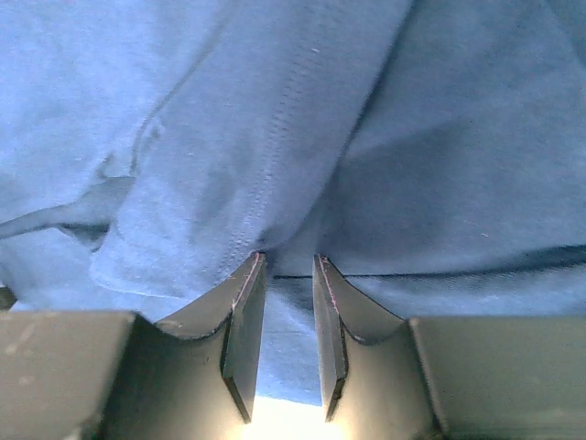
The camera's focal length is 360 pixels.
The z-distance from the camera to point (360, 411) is 2.4 inches.
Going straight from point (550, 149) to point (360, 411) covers 3.8 inches.
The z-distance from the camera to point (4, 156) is 8.5 inches.
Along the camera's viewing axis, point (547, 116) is 4.1 inches out.
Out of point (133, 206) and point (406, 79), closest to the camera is point (406, 79).
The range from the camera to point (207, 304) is 3.6 inches.
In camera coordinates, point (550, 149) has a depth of 4.2 inches.
